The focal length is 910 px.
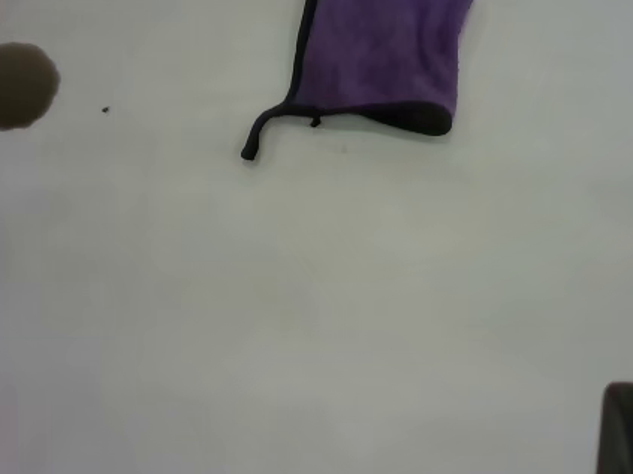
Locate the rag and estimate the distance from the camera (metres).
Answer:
(382, 54), 0.571 metres

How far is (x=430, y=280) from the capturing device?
515 millimetres

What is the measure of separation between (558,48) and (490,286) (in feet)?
0.58

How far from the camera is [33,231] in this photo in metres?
0.54

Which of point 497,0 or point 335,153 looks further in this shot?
point 497,0

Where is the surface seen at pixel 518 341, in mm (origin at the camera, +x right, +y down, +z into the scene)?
(111, 58, 498)

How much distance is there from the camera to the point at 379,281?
1.690 feet

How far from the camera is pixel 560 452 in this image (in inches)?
18.53

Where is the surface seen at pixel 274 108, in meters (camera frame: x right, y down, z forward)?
(-0.026, -0.080, 0.563)

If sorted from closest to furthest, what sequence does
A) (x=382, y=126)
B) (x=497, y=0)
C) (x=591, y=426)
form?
(x=591, y=426), (x=382, y=126), (x=497, y=0)

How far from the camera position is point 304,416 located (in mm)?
482

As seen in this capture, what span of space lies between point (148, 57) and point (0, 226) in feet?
0.46

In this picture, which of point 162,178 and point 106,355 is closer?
point 106,355

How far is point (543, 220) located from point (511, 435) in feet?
0.43

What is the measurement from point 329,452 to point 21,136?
0.880 ft

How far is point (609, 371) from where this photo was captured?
1.605 ft

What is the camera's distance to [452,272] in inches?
20.35

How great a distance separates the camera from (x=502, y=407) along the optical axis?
0.48 meters

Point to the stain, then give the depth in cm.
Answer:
(9, 84), 58.1 cm
